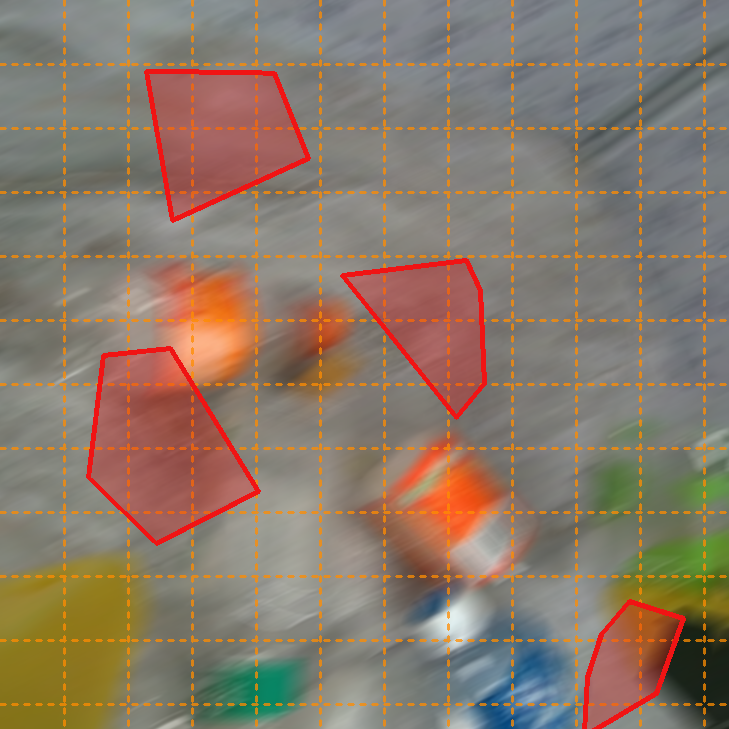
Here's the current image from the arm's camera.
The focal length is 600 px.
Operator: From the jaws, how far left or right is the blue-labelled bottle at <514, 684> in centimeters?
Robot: 4.3 cm to the right
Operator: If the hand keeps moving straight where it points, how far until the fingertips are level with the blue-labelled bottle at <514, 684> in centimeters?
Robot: 12.9 cm
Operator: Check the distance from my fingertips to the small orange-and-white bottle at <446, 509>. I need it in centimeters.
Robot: 22.1 cm
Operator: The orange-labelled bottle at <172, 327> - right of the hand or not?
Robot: Nope
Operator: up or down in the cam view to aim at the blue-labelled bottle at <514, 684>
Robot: Down
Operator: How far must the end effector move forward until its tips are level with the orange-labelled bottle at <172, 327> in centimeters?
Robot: 16.2 cm
